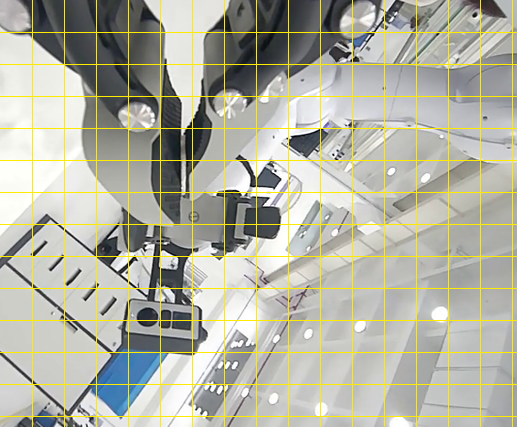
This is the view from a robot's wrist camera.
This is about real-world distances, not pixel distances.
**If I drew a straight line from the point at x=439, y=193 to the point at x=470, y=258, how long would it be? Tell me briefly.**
I get 0.81 metres.

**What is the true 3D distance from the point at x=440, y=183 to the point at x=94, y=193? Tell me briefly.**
Estimated: 4.08 metres.

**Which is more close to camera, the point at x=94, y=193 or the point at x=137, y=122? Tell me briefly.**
Closer: the point at x=137, y=122

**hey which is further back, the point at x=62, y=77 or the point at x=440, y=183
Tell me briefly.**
The point at x=440, y=183 is further away.

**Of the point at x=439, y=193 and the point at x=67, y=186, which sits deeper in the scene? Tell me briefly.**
The point at x=439, y=193 is the farther one.

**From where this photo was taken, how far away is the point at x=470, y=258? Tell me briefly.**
The depth is 4.28 metres.

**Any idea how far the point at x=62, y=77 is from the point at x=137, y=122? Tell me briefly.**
I'd say 0.37 metres.

